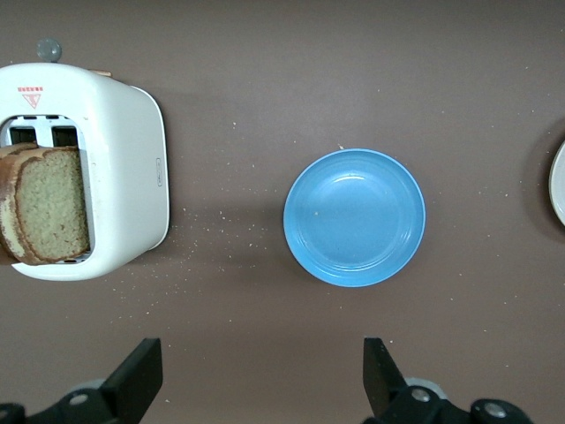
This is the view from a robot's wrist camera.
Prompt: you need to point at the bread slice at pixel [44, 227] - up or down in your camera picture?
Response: up

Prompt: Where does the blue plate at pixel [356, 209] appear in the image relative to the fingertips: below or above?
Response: above

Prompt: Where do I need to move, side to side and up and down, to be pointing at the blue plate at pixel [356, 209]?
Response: right: 11.2 cm, up: 4.2 cm

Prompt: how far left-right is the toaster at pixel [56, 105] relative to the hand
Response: left: 21.1 cm

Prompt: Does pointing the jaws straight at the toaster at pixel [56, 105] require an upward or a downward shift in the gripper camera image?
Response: up

